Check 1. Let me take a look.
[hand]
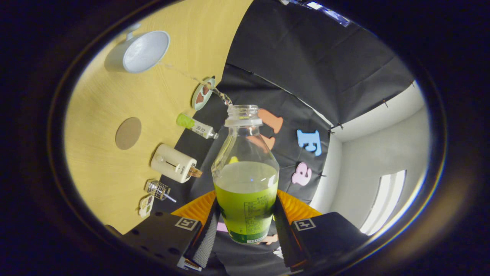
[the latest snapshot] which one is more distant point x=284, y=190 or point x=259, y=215 point x=284, y=190
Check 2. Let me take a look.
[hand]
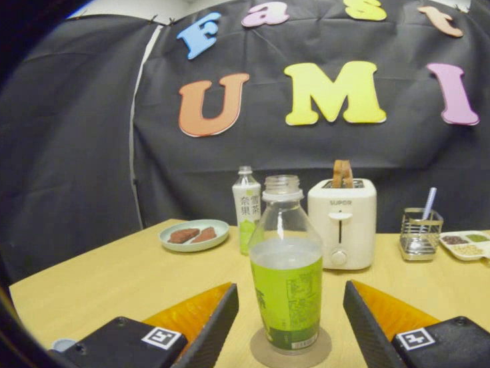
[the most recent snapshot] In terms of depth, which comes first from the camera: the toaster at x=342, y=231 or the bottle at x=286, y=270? bottle
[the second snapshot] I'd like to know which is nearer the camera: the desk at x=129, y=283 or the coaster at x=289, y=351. coaster
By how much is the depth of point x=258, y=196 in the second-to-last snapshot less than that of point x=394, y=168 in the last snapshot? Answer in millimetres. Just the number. 459
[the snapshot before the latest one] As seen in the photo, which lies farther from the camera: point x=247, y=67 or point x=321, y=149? point x=321, y=149
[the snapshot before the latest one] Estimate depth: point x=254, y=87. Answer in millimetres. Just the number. 934
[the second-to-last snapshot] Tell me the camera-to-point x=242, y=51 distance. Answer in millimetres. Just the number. 736
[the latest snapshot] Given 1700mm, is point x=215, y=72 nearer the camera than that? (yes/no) Yes.
